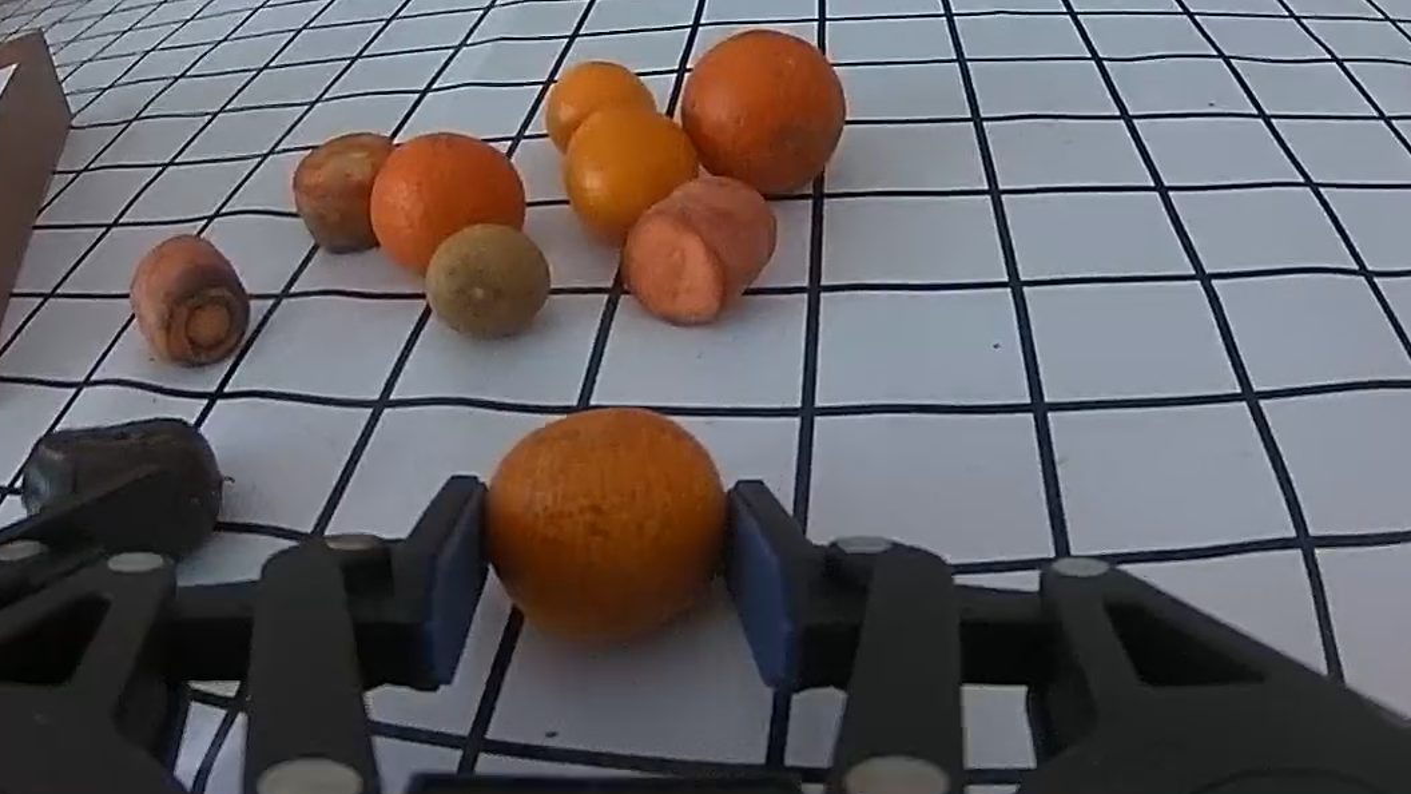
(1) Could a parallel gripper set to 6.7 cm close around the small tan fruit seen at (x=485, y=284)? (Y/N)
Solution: Y
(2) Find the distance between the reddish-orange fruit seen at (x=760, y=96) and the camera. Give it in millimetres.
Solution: 241
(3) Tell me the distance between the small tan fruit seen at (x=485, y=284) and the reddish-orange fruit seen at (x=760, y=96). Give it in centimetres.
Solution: 8.2
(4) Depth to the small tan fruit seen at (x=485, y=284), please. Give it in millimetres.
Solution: 221
